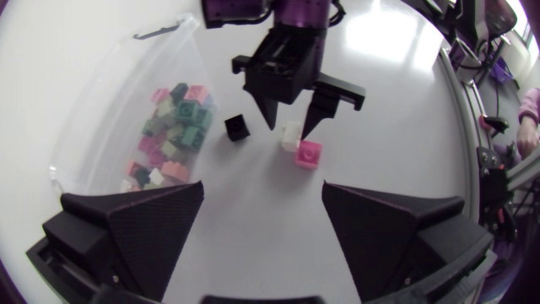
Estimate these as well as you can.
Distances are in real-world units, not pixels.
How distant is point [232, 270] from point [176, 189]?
approximately 20.8 cm

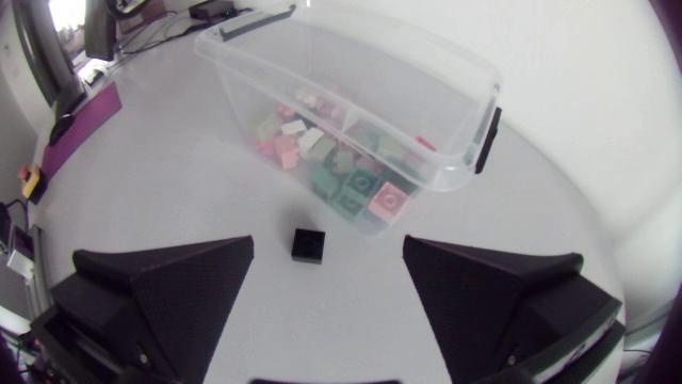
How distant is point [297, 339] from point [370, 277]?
approximately 10.2 cm

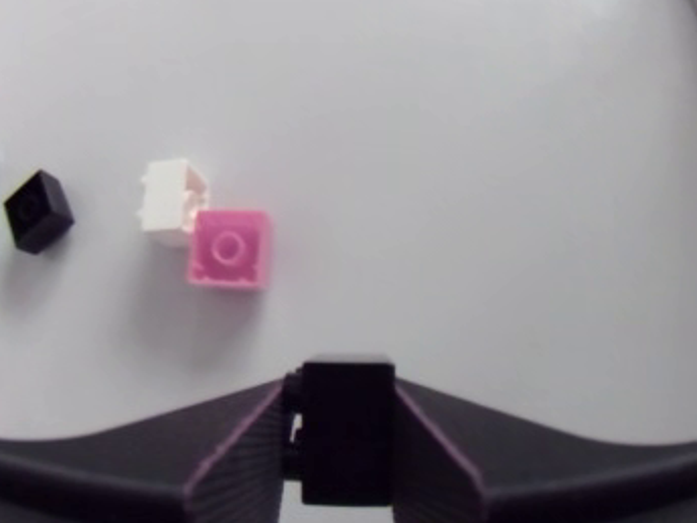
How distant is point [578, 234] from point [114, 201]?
approximately 23.5 cm

